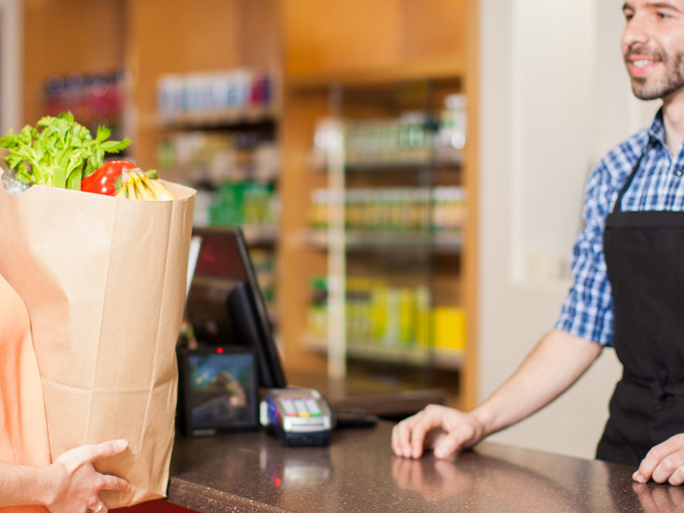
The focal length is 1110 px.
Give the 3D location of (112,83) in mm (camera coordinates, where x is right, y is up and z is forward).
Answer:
(-1543, 1162, 7384)

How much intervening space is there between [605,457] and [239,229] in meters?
1.00

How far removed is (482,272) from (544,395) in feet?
7.46

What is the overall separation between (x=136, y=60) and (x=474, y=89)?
2813 millimetres

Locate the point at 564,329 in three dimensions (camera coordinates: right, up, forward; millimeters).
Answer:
(511, -168, 2592)

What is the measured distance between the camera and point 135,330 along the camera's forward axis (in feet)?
5.75

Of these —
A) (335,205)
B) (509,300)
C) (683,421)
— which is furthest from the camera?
(335,205)

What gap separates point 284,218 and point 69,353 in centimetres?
418

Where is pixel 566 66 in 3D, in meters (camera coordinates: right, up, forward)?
(0.94, 0.80, 4.75)

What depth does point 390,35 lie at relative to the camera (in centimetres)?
629

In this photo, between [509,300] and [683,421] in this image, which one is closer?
[683,421]

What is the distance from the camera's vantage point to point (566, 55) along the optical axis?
4.75 m

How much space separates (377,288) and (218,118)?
5.15 feet

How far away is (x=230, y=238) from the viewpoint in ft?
8.62

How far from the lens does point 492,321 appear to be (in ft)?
15.4

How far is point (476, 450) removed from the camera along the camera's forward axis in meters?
2.39

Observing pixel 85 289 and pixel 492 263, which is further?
pixel 492 263

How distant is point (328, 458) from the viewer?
7.37 feet

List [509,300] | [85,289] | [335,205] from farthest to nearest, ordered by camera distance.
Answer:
[335,205]
[509,300]
[85,289]

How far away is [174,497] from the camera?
2.00 meters

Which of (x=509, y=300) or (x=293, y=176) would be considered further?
(x=293, y=176)

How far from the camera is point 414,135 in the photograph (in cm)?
534

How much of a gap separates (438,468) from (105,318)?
2.56 feet
